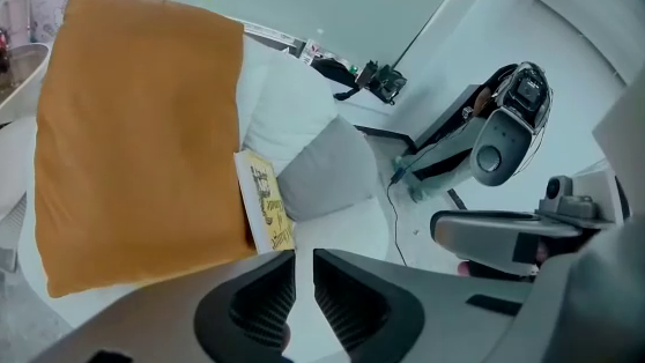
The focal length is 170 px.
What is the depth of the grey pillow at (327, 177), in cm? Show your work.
Real span ~ 21.2 cm
Edge pixels: (301, 151), (354, 204)
Span in pixels = sqrt((354 - 301)**2 + (204 - 151)**2) = 75 px
Distance = focal length * real span / span in pixels = 170 * 21.2 / 75 = 48.1 cm
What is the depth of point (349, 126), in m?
0.501
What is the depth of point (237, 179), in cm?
32.0
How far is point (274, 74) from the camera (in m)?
0.438
